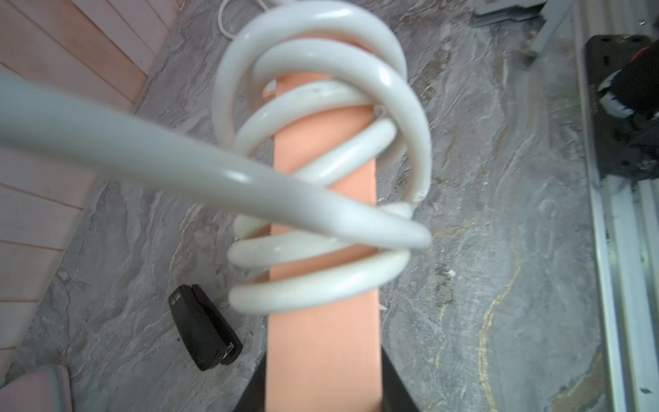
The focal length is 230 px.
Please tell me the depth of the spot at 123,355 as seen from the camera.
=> About 29.6 cm.
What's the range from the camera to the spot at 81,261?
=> About 34.6 cm.
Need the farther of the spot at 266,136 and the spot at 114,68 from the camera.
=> The spot at 114,68.
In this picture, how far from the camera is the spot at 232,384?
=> About 26.8 cm.
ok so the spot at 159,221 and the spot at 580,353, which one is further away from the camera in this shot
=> The spot at 159,221.
